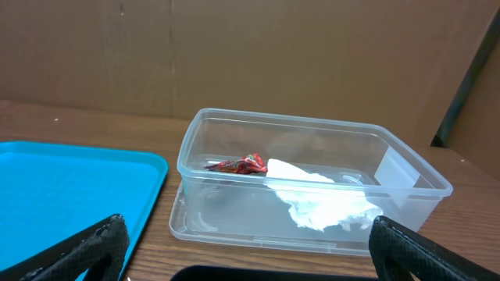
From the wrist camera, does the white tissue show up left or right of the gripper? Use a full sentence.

From the hand's current position, the white tissue is to the right.

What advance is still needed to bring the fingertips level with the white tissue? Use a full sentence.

The gripper's remaining advance to be level with the white tissue is 16.9 centimeters.

